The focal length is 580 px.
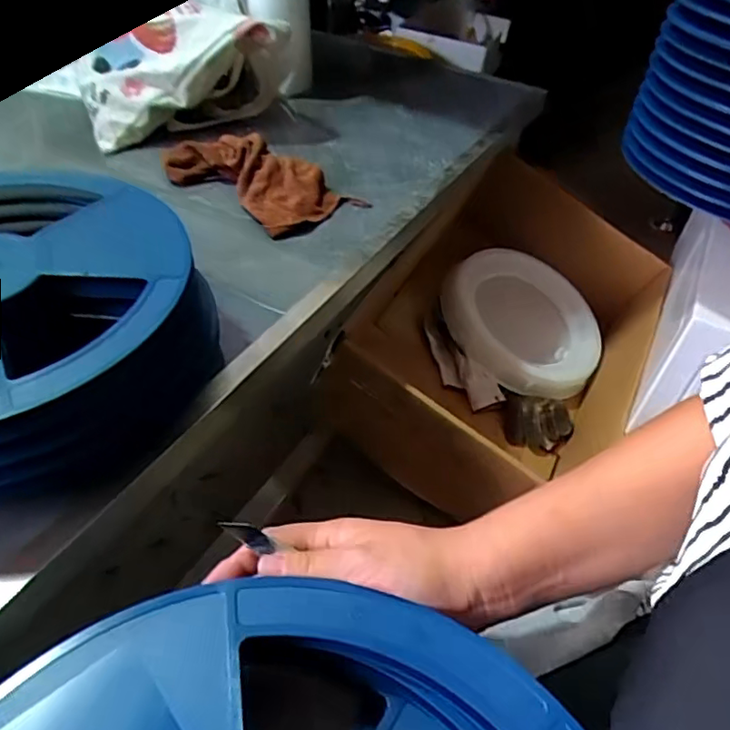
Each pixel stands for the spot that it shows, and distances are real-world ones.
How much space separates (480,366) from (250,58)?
0.64m

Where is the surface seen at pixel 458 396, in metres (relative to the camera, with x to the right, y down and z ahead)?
(0.163, 0.054, 1.011)

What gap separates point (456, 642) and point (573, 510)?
0.314 feet

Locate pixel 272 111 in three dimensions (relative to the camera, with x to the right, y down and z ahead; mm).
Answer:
(-155, -427, 981)

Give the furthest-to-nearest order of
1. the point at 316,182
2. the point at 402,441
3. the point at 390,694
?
the point at 402,441
the point at 316,182
the point at 390,694

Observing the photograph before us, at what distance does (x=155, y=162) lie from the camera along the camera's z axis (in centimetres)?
84.6

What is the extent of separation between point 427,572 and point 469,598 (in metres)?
0.03

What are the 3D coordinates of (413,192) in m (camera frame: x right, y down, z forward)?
(0.068, -0.242, 0.815)

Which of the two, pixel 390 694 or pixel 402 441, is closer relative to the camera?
pixel 390 694

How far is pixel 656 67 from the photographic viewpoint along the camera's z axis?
26.16 inches

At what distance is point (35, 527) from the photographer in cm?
42.8

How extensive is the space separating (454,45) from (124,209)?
118.1 centimetres

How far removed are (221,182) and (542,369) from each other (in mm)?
658

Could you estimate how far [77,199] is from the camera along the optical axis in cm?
54.6

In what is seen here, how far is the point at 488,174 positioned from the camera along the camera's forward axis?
1.04 m

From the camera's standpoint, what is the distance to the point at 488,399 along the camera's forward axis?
3.346 ft

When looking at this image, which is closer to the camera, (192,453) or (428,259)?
(192,453)

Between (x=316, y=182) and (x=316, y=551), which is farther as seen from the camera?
(x=316, y=182)

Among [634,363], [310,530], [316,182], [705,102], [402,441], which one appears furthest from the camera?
[634,363]

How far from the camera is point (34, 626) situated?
2.762ft

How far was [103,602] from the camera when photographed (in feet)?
2.93

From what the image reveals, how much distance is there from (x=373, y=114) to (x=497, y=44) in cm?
73.0

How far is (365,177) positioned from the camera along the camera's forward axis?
2.762ft
